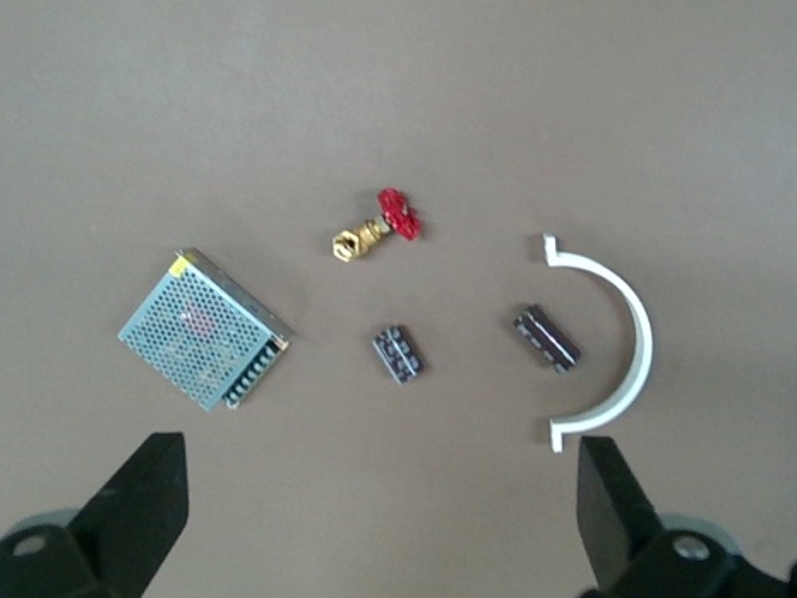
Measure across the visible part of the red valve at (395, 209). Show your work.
Physical size ≈ 5.0 cm
Opposite edges: (384, 189), (411, 238)
Size in the image = √((411 - 384)² + (238 - 189)²) = 56 px
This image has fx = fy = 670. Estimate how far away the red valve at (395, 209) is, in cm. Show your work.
Depth = focal length × physical size / size in the image = 670 × 5.0 / 56 = 59.8 cm
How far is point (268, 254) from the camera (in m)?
0.63
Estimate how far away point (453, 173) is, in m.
0.61
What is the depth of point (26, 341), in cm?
65.0
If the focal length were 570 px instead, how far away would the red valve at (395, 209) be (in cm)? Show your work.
Depth = focal length × physical size / size in the image = 570 × 5.0 / 56 = 50.9 cm
